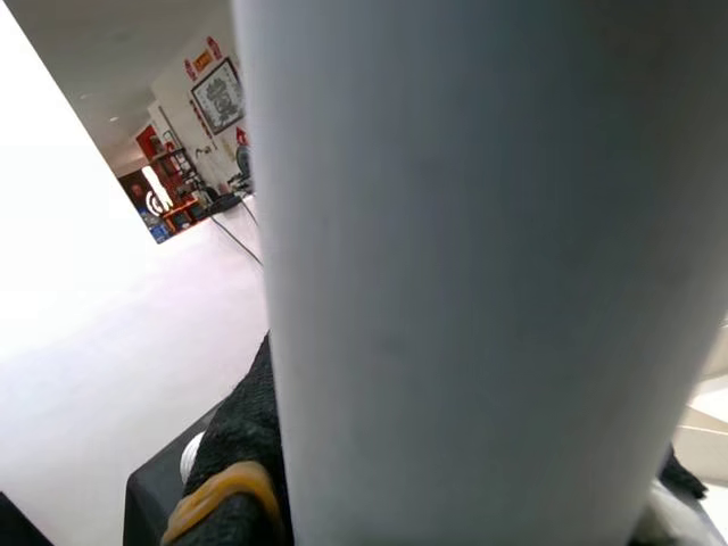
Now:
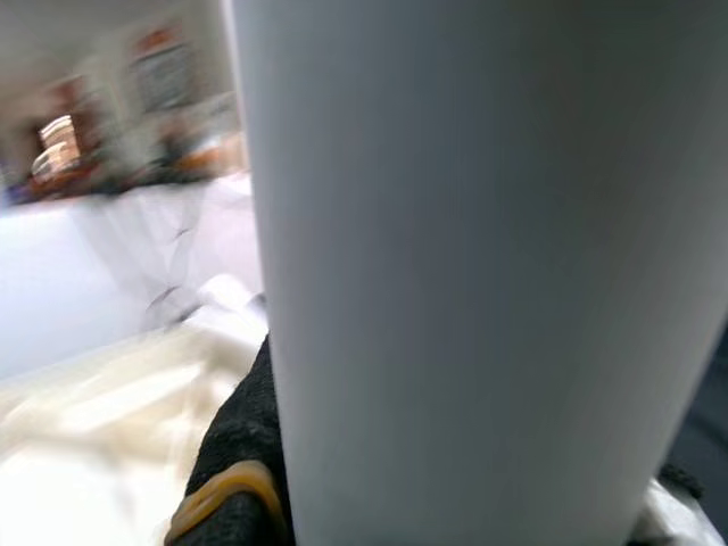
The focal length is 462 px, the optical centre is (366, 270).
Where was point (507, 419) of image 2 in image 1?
out of view
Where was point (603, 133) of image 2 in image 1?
out of view
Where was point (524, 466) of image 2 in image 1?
out of view
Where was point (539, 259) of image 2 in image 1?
out of view
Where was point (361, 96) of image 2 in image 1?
out of view
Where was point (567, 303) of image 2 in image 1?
out of view
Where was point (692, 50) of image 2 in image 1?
out of view
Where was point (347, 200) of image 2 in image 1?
out of view
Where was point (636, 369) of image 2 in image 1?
out of view
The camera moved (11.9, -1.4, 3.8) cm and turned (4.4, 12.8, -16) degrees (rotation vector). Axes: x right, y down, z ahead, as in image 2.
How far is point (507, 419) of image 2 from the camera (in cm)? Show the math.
In image 1: out of view, so can't triangulate
Depth by eye ≈ 5.2 cm
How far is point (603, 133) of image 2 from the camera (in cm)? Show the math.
In image 1: out of view, so can't triangulate
Depth by eye ≈ 4.1 cm
